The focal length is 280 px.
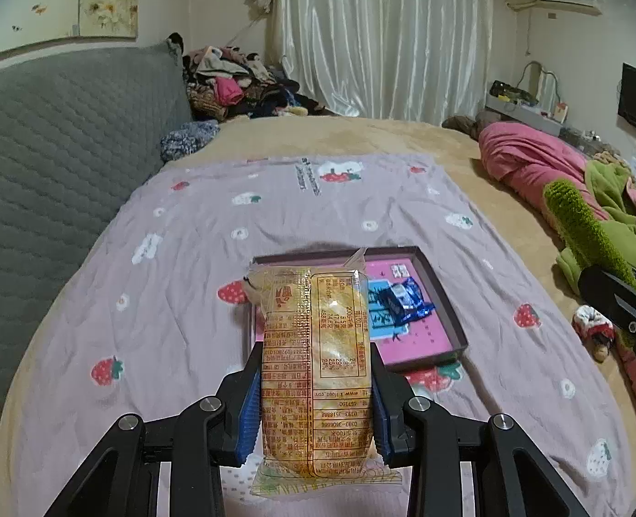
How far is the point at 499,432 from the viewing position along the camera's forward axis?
0.06 metres

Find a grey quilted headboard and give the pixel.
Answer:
(47, 182)

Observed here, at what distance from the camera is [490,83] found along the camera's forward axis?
227.1 cm

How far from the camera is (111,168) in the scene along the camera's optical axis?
2.338ft

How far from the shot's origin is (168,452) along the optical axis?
58mm

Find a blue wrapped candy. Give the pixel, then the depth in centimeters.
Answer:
[403, 299], 42.1 centimeters

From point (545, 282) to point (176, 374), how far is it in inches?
28.95

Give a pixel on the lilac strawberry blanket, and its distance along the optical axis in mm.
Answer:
(162, 320), 406 mm

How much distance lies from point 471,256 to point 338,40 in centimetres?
232.1

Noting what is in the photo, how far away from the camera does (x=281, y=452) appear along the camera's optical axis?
0.08 metres

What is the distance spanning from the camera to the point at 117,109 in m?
0.72

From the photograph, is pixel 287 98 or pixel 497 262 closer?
pixel 497 262

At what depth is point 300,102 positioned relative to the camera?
1968mm

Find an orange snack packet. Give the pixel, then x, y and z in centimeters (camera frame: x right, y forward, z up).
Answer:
(318, 366), at (0.0, 9.3, -3.7)

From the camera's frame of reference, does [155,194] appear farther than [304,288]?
Yes

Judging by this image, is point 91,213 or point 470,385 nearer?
point 470,385

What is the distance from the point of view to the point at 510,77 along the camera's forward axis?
2200 mm

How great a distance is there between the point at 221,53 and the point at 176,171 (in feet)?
4.36

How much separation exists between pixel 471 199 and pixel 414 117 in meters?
2.21

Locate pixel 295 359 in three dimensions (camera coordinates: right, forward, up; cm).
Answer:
(-0.8, 9.4, -3.5)

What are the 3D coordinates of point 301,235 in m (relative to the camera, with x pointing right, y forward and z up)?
(-0.034, 0.566, 0.046)
